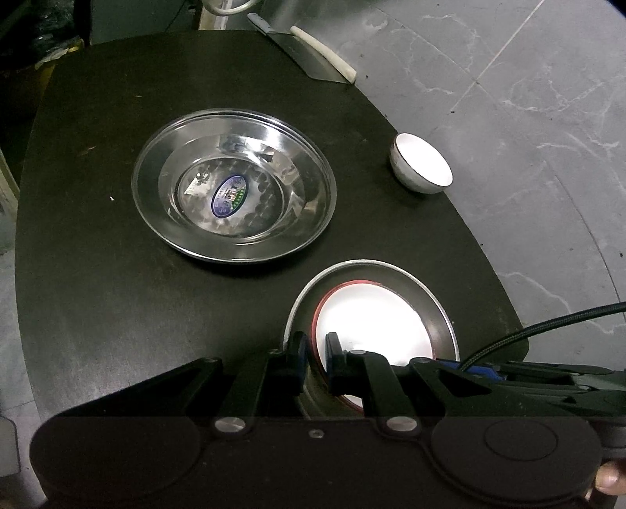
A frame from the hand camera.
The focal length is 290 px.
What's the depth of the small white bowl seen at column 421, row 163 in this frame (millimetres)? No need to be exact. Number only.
334
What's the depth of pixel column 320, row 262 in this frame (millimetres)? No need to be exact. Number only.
243
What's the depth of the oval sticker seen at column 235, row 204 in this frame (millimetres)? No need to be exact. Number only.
226
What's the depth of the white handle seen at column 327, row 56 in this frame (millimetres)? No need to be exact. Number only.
431
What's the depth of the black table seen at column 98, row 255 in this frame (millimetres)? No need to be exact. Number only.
175
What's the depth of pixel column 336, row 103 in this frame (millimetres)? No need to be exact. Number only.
373
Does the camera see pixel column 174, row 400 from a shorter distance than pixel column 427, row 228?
Yes.
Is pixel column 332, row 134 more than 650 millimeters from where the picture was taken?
No.
